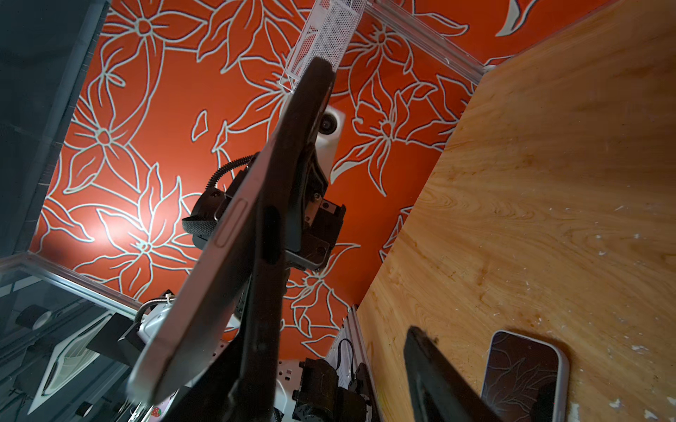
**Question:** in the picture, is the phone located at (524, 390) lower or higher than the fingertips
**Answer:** Lower

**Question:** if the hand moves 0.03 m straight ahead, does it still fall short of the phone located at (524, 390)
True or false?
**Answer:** True

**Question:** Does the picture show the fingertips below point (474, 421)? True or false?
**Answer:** False

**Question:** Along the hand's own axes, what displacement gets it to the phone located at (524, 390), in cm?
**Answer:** right: 19.3 / down: 17.0 / forward: 6.7

